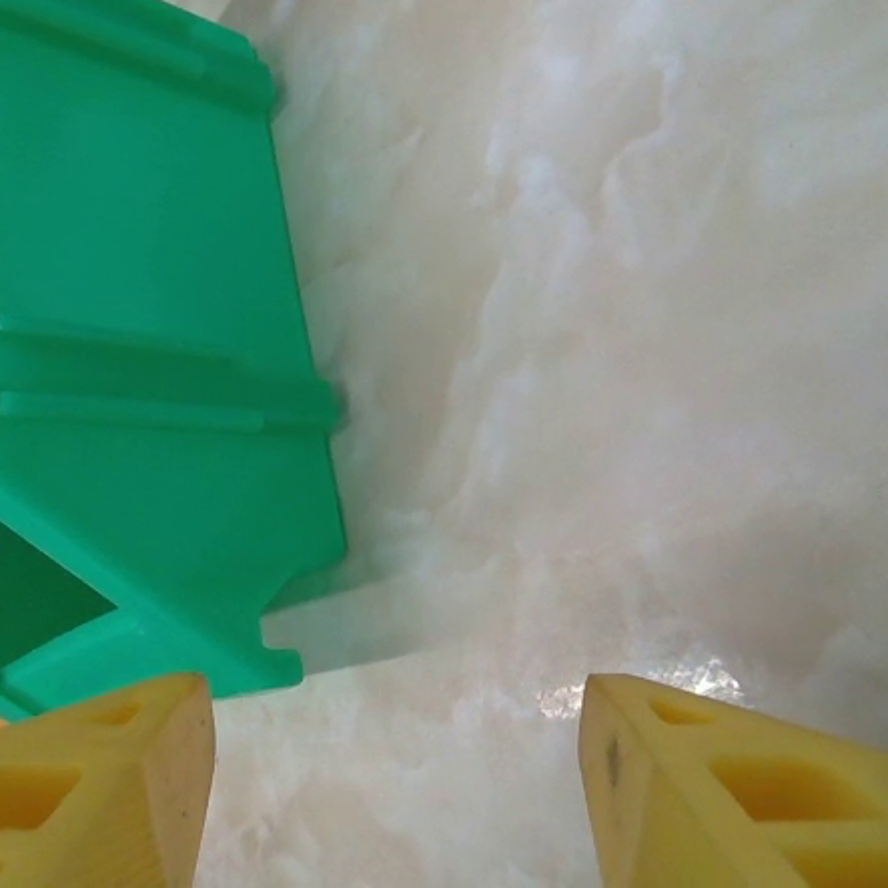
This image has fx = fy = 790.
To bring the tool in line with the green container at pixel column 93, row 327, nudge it left.
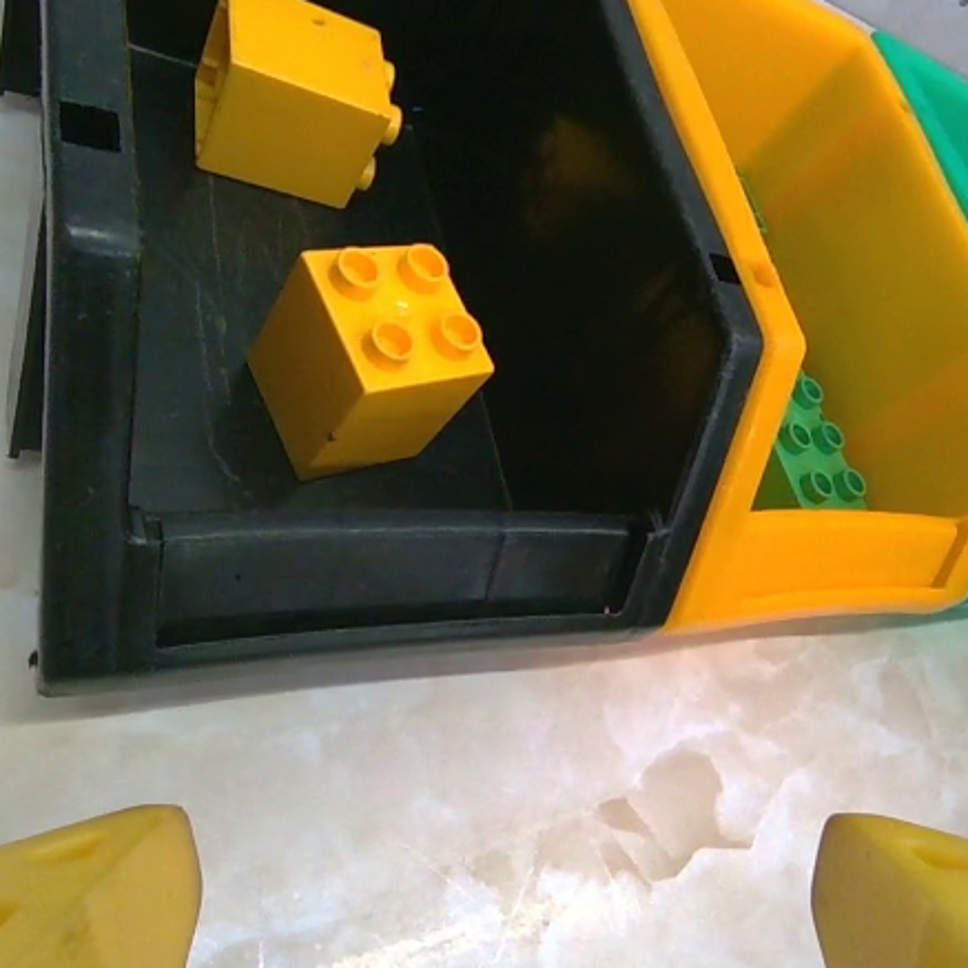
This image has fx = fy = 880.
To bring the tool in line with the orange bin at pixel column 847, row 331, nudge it right.
